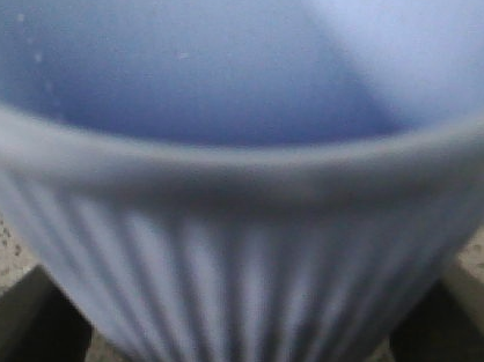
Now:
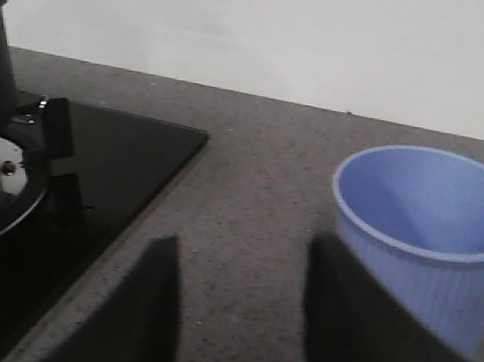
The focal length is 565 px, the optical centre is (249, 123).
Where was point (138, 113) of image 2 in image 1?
out of view
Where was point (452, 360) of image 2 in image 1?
on the gripper
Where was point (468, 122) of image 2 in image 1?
out of view
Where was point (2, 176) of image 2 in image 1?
out of view
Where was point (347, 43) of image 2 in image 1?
out of view
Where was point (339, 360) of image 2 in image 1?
on the gripper
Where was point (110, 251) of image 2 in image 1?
out of view
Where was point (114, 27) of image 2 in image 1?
out of view
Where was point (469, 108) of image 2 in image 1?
out of view
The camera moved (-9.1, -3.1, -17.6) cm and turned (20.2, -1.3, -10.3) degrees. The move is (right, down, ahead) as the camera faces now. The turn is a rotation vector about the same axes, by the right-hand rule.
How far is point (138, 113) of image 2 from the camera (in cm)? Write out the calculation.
Match in image 1: out of view, so can't triangulate
Depth by eye ~ 53.2 cm
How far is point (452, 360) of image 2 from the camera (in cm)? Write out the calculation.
Match in image 1: it moves with the camera, so can't triangulate
Depth by eye ~ 6.8 cm
